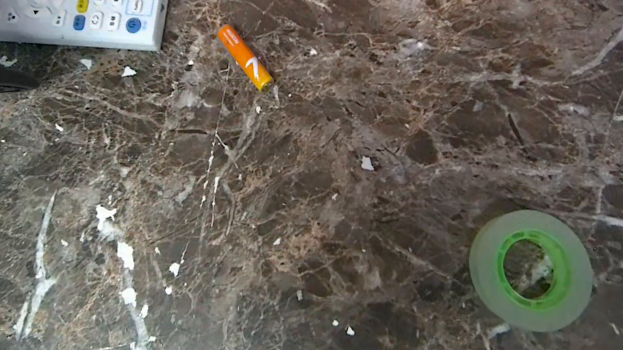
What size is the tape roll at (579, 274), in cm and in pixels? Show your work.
Real span: about 5.2 cm
Edges: (491, 311), (572, 230)
Apparent span = sqrt((572 - 491)^2 + (311 - 230)^2) = 115 px
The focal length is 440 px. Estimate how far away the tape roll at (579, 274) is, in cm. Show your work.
Depth = focal length * real span / apparent span = 440 * 5.2 / 115 = 19.9 cm
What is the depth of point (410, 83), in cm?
24.6
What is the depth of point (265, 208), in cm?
23.8
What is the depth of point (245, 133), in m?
0.250
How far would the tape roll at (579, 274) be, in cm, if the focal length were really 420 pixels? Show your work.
Depth = focal length * real span / apparent span = 420 * 5.2 / 115 = 19.0 cm
